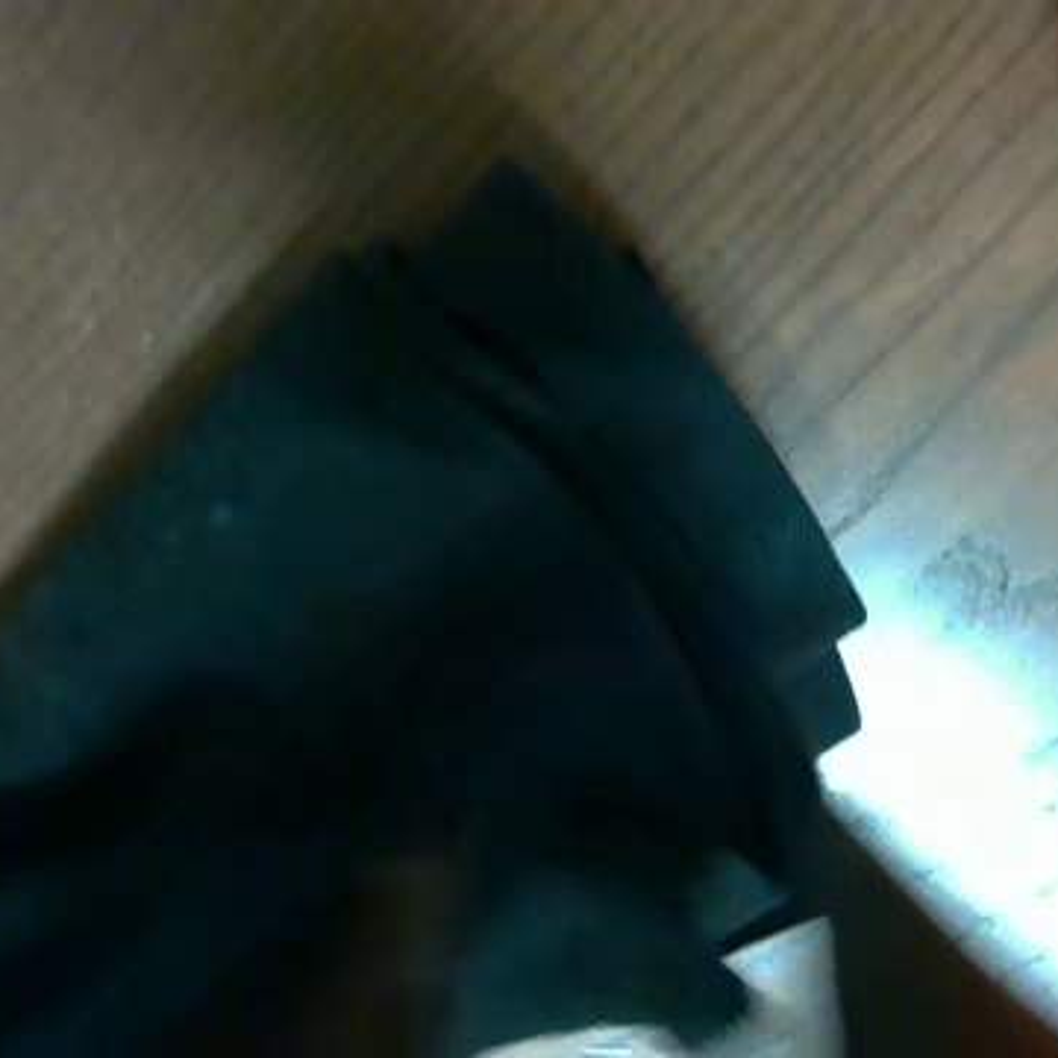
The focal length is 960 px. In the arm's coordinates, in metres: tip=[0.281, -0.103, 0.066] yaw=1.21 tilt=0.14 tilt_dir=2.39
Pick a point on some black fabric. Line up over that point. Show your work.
Black fabric: pixel (445, 615)
Where the gripper would land: (603, 609)
Gap right in the picture: about -0.027 m
Gap up in the picture: about -0.002 m
Picture right, in the arm's axes = (cos(yaw), sin(yaw)) = (cos(1.21), sin(1.21)) = (0.353, 0.936)
Picture up, in the arm's axes = (-sin(yaw), cos(yaw)) = (-0.936, 0.353)
Move = gap right * picture right + gap up * picture up = -0.027 * (0.353, 0.936) + (-0.002) * (-0.936, 0.353) = (-0.008, -0.026) m
Goal = tip + move = (0.281, -0.103) + (-0.008, -0.026) = (0.273, -0.129) m
Length of the move = sqrt((-0.008)^2 + (-0.026)^2) = 0.027 m
Lined up to begin with (within 0.02 m)? 0.027 >= 0.02, so no
